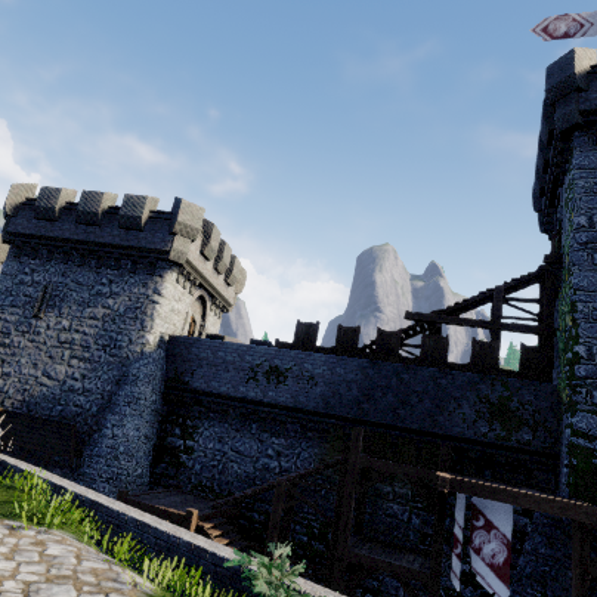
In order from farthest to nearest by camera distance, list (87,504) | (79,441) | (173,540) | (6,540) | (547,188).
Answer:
(547,188), (79,441), (87,504), (173,540), (6,540)

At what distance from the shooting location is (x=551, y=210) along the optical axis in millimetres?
25597

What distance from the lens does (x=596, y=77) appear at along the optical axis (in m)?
19.2

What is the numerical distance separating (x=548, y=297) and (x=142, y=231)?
63.8ft

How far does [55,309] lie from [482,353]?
20822 mm

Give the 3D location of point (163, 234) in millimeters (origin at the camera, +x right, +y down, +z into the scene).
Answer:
(-7009, -3314, 23804)

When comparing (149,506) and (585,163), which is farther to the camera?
(585,163)

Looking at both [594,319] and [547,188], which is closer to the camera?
[594,319]

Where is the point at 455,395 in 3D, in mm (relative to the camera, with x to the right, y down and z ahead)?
(6321, 3916, 19758)

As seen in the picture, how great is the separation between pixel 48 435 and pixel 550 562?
20432 mm

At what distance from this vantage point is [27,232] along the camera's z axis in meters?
24.7

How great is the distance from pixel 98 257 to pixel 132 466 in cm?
1064

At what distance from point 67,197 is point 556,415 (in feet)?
83.4

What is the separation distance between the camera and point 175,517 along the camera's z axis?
1648cm

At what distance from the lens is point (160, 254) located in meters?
23.7

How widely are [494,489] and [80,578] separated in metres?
11.9

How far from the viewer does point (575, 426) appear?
16.5 metres

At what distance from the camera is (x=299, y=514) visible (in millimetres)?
20563

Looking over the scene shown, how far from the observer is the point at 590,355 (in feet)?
55.5

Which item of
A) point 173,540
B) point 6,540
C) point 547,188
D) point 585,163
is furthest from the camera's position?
point 547,188

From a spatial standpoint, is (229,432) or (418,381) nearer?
(418,381)

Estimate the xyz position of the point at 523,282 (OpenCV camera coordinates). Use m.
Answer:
(10.38, -0.75, 22.63)

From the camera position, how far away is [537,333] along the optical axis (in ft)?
68.8
